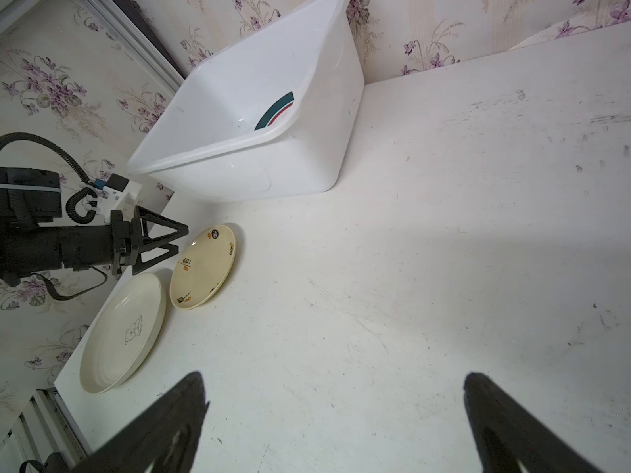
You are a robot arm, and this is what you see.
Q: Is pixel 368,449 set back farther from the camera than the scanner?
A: Can't see any scanner.
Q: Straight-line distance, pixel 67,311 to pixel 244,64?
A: Approximately 0.662 metres.
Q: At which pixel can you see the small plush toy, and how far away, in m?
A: No small plush toy visible.
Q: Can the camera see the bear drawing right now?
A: Yes.
